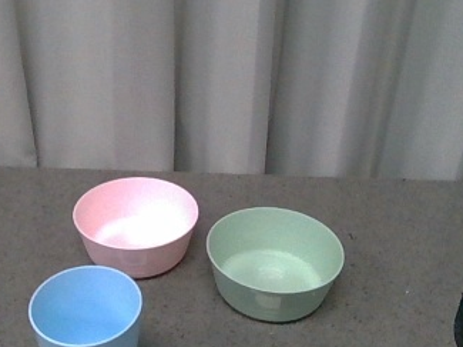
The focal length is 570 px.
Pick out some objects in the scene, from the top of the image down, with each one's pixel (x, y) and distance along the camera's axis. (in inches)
pink bowl: [138, 227]; 23.3 in
green bowl: [269, 263]; 21.3 in

